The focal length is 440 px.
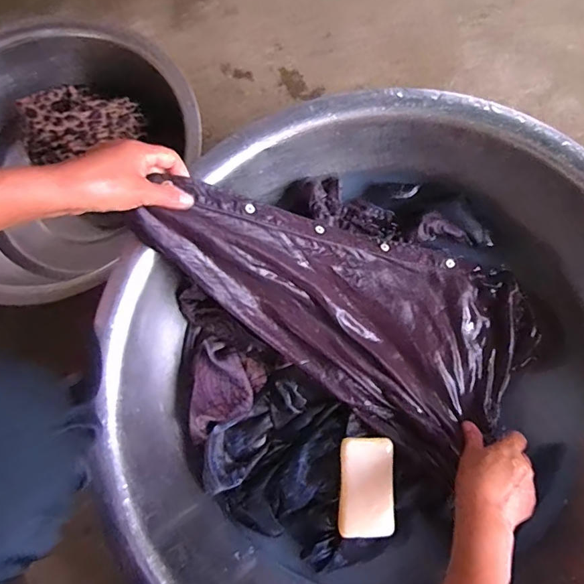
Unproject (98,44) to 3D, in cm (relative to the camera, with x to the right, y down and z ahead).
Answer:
(-28.3, -36.8, 66.8)

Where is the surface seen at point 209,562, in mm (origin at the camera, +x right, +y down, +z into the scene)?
(-88, 298, 513)

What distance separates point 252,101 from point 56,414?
0.637 metres

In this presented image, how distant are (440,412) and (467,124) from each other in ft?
1.178

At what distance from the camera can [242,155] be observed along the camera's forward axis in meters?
0.539

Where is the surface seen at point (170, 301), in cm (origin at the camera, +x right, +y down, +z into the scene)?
(-15.2, 1.1, 58.2)

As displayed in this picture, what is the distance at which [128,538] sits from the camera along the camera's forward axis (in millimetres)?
463

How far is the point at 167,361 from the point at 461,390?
14.84 inches

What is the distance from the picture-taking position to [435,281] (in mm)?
561

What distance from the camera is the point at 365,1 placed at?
76.2 centimetres

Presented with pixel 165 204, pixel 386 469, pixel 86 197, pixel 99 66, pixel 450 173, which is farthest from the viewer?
pixel 99 66

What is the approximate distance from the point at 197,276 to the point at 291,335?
0.134 m

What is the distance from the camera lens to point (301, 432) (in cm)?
56.6

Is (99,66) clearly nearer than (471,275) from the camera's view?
No

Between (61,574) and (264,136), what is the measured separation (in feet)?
2.135

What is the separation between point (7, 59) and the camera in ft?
2.206

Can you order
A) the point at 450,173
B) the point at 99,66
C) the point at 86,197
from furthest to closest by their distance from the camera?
the point at 99,66
the point at 450,173
the point at 86,197

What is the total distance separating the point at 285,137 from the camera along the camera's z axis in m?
0.539

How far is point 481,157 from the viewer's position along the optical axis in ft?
1.781

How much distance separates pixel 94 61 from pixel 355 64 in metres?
0.419

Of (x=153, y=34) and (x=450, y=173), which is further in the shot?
(x=153, y=34)

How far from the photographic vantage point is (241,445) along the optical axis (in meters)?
0.566

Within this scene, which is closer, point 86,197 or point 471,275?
point 86,197
